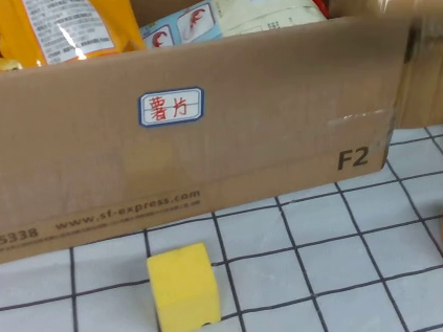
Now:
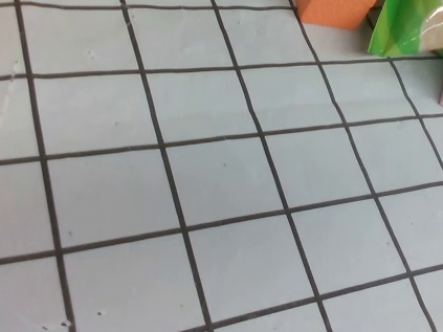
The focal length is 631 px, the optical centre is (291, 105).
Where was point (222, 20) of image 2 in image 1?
[390, 290]
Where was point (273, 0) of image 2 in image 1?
[429, 261]
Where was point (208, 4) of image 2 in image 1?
[377, 278]
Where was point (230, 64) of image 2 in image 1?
out of view
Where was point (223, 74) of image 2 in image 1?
out of view
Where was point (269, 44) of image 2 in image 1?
[433, 304]
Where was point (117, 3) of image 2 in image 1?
[308, 294]
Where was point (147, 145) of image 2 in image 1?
out of view
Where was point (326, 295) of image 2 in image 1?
out of view
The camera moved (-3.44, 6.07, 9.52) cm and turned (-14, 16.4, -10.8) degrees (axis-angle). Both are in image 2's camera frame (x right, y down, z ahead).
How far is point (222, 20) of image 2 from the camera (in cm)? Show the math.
In image 1: (390, 290)
Lens distortion: small
Without the rotation = (390, 290) rotated by (14, -16.4, 10.8) degrees = (187, 129)
Disparity in y = 129 − 20 = 109 px
Pixels from centre = 129 − 105 = 24 px
Depth = (focal length × move down − pixels from centre × move ahead) / disparity = (631 × 6.07 − 24 × 9.52) / 109 = (3830.17 − 228.48) / 109 = 3601.69 / 109 = 33.0 cm
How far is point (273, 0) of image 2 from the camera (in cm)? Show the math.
In image 1: (429, 261)
Lens distortion: small
Without the rotation = (429, 261) rotated by (14, -16.4, 10.8) degrees = (229, 108)
Disparity in y = 108 − 0 = 108 px
Pixels from centre = 108 − 105 = 3 px
Depth = (focal length × move down − pixels from centre × move ahead) / disparity = (631 × 6.07 − 3 × 9.52) / 108 = (3830.17 − 28.56) / 108 = 3801.61 / 108 = 35.2 cm
